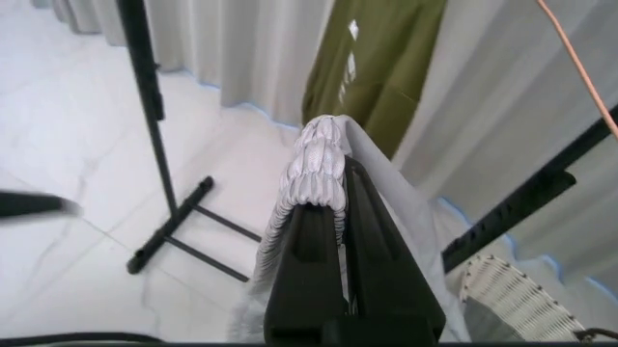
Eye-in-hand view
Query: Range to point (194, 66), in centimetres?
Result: 146.6 centimetres
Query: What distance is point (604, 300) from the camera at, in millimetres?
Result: 1208 millimetres
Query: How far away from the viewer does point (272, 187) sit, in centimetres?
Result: 122.2 centimetres
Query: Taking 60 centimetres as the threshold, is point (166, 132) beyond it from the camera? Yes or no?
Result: Yes
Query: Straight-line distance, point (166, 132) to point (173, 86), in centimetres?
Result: 31.3 centimetres
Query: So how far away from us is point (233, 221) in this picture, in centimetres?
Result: 110.0 centimetres
